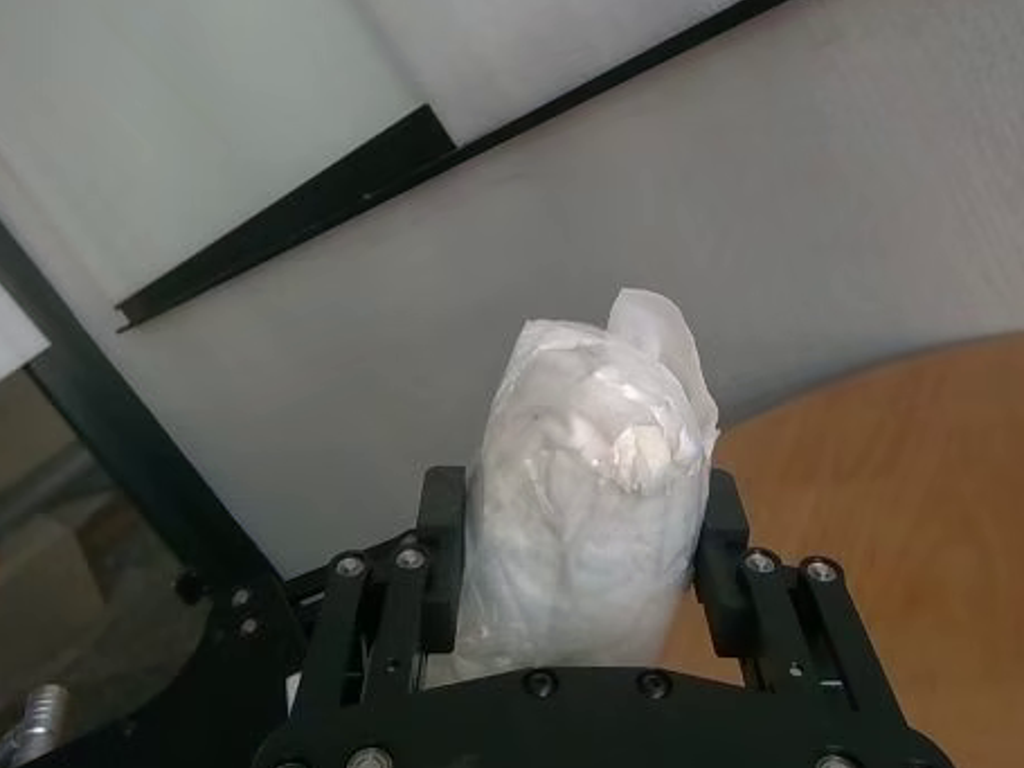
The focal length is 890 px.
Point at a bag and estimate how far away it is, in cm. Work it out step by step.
Location: (593, 469)
Opposite edges: (471, 470), (702, 509)
Apparent size = sqrt((702 - 471)**2 + (509 - 470)**2) = 234 px
Real size ~ 4.2 cm
Distance = focal length * real size / apparent size = 890 * 4.2 / 234 = 16.0 cm
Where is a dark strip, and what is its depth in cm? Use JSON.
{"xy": [322, 203], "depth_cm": 96.8}
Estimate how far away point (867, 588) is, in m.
0.416
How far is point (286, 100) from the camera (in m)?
0.895
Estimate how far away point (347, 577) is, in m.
0.141
